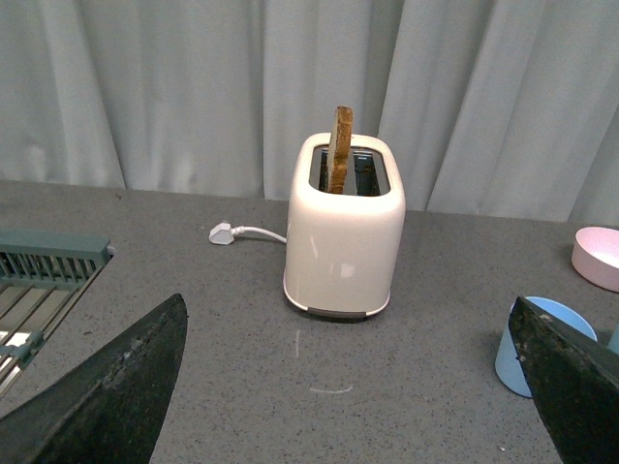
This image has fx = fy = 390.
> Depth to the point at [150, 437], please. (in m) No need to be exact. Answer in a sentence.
The point at [150, 437] appears at a camera distance of 0.08m.
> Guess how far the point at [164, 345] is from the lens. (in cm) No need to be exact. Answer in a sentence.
Measured from the camera, the point at [164, 345] is 8cm away.
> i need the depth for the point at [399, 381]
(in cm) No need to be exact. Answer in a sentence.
The estimated depth of the point at [399, 381] from the camera is 41cm.
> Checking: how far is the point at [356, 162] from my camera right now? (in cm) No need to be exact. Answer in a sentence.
The z-distance from the camera to the point at [356, 162] is 53cm.
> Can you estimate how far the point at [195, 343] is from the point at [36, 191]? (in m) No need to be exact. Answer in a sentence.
In the real scene, the point at [36, 191] and the point at [195, 343] are separated by 0.53m, point to point.
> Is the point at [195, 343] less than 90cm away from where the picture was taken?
Yep
